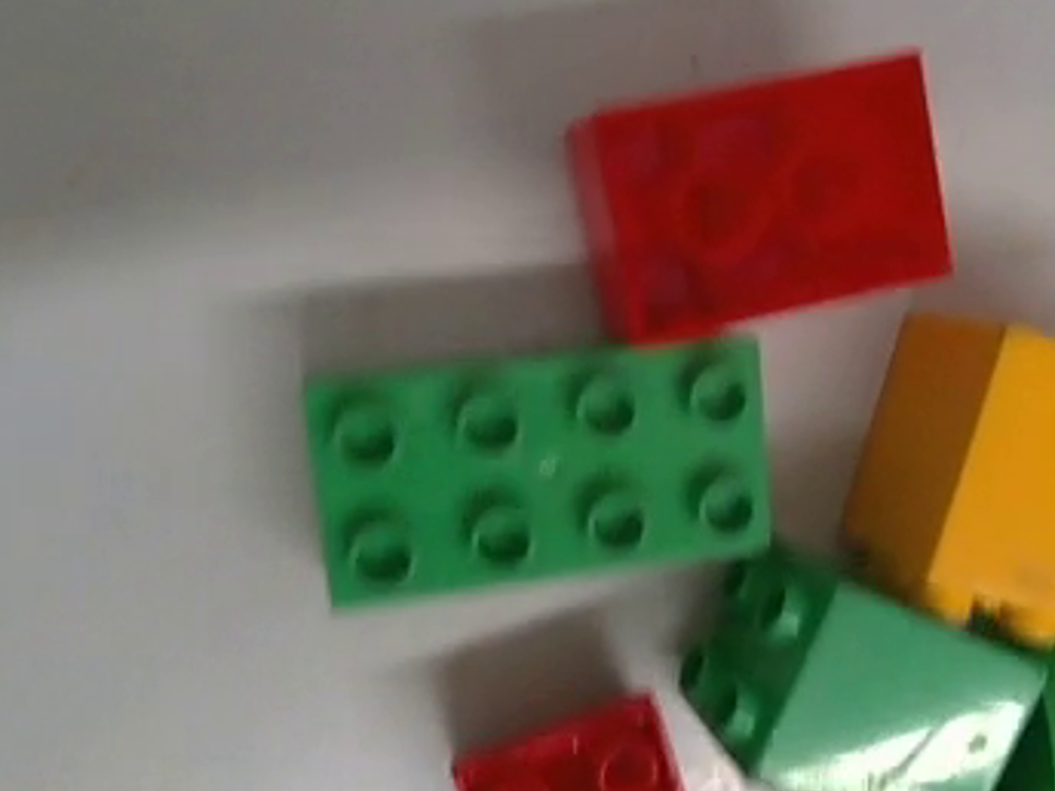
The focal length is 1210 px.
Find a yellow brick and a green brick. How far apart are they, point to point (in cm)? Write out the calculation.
Yellow brick: pixel (1013, 446), depth ~ 17.0 cm
Green brick: pixel (565, 461), depth ~ 16.5 cm
Difference in the image plane ~ 6.3 cm
Depth difference = 17.0 - 16.5 = 0.5 cm
Total distance = sqrt(difference in the image plane**2 + depth difference**2) = sqrt(6.3**2 + 0.5**2) = 6.3 cm
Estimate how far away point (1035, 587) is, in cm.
17.5
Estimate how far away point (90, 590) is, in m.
0.172
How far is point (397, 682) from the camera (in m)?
0.186
